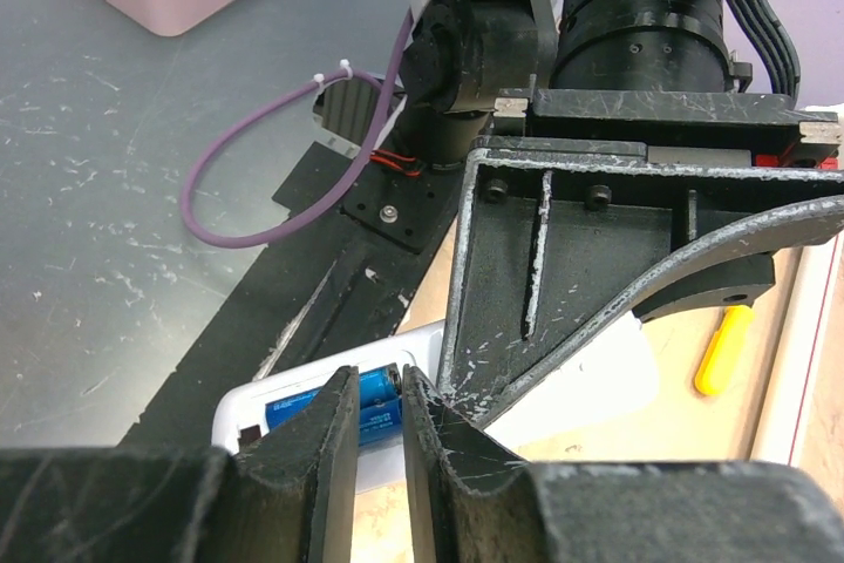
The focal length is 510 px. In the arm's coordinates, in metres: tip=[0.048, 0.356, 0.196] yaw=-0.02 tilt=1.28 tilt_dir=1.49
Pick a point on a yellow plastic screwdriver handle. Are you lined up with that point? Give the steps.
Yellow plastic screwdriver handle: at (714, 375)
Where the gripper would land if it went straight down: (374, 387)
Gap right in the image: about 0.272 m
Gap up in the image: about 0.061 m
Image right, in the arm's axes = (cos(yaw), sin(yaw)) = (cos(-0.02), sin(-0.02)) = (1.000, -0.020)
Image up, in the arm's axes = (-sin(yaw), cos(yaw)) = (0.020, 1.000)
Move = gap right * image right + gap up * image up = 0.272 * (1.000, -0.020) + 0.061 * (0.020, 1.000) = (0.273, 0.056) m
Goal = tip + move = (0.048, 0.356) + (0.273, 0.056) = (0.321, 0.412) m
Length of the move = sqrt(0.273^2 + 0.056^2) = 0.279 m
Lined up (within 0.02 m)? 0.279 >= 0.02, so no
